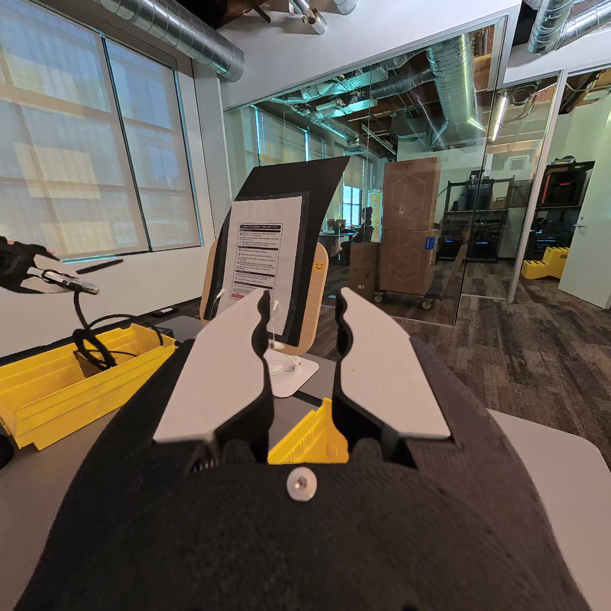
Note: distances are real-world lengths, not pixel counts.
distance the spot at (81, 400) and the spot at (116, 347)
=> Around 0.24 meters
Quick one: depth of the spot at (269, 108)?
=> Around 4.26 meters
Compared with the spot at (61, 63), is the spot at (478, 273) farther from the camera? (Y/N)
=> Y
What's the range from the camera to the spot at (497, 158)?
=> Around 4.45 meters
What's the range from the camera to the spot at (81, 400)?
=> Around 0.49 meters
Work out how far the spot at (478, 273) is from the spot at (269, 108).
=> Around 4.73 meters
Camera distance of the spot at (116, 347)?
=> Around 0.71 meters
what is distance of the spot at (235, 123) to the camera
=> Around 3.37 meters
